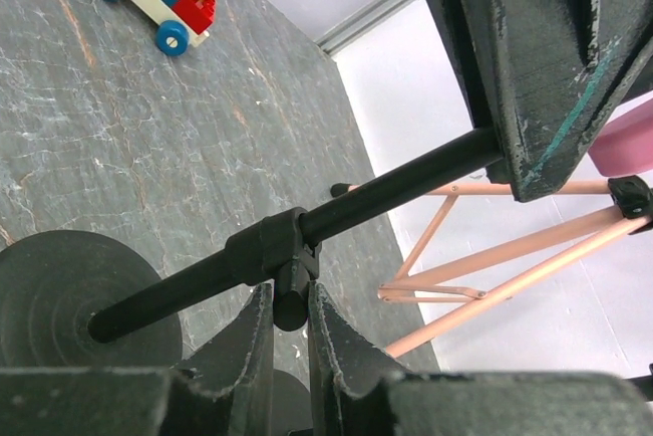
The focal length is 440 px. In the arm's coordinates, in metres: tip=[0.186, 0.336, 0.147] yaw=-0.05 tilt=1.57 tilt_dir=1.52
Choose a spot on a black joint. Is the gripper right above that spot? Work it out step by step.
Black joint: at (639, 201)
Where the gripper would land: (68, 381)
Gap right in the picture ~ 0.296 m
Gap up in the picture ~ 0.186 m
Picture right, in the arm's axes = (cos(yaw), sin(yaw)) = (cos(-0.05), sin(-0.05)) = (0.999, -0.050)
Picture up, in the arm's axes = (-sin(yaw), cos(yaw)) = (0.050, 0.999)
Move = gap right * picture right + gap up * picture up = 0.296 * (0.999, -0.050) + 0.186 * (0.050, 0.999) = (0.305, 0.171) m
Target = tip + move = (0.186, 0.336) + (0.305, 0.171) = (0.491, 0.507) m
Distance to move = sqrt(0.305**2 + 0.171**2) = 0.350 m
Lined up (within 0.02 m)? 0.350 >= 0.02, so no
